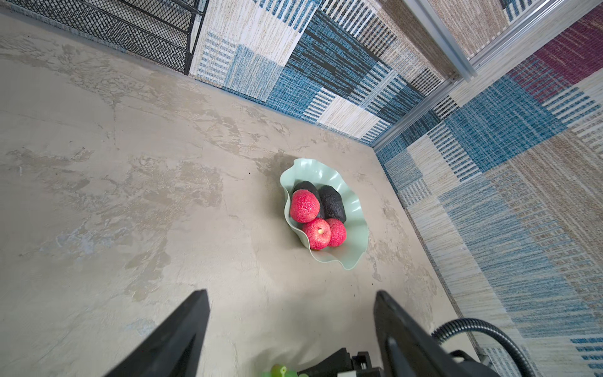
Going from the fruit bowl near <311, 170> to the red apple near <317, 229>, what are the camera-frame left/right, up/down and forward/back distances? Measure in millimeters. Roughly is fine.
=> 1 mm right, 108 mm down, 103 mm back.
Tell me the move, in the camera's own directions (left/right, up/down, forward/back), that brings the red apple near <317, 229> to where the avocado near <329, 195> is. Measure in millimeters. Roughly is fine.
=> 40 mm right, 55 mm up, 85 mm forward.
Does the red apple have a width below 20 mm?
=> No.
